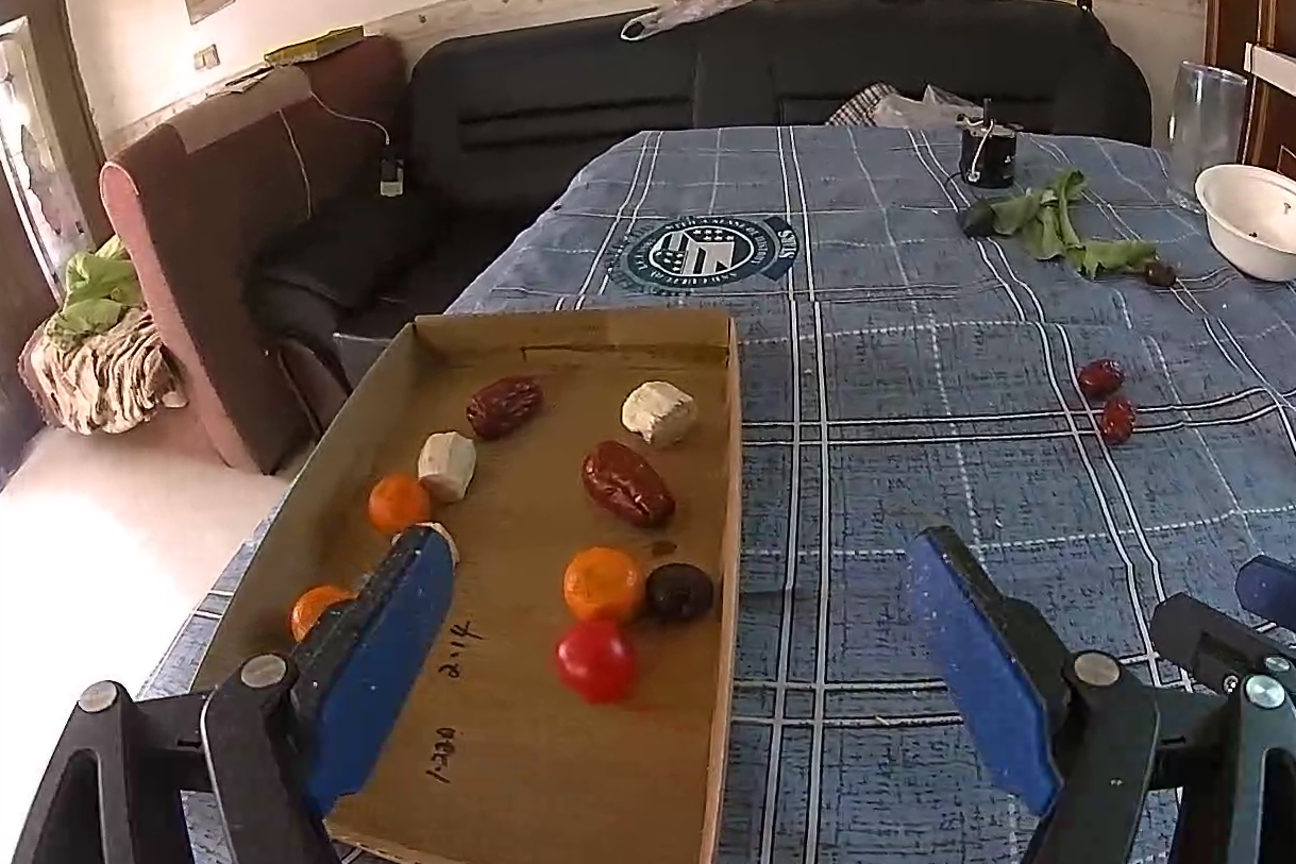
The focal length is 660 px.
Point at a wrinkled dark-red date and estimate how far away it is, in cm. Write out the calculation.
Pixel: (621, 480)
Opposite edges: (589, 454), (668, 520)
Apparent size = sqrt((668 - 589)**2 + (520 - 454)**2) = 103 px
Physical size ~ 4.7 cm
Distance from the camera = focal length * physical size / apparent size = 660 * 4.7 / 103 = 30.1 cm
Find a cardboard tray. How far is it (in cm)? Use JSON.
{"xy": [556, 797], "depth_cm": 18.8}
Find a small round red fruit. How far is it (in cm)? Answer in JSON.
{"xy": [591, 658], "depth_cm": 21.3}
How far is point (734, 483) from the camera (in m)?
0.27
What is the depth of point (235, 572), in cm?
27.9
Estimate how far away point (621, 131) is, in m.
1.47
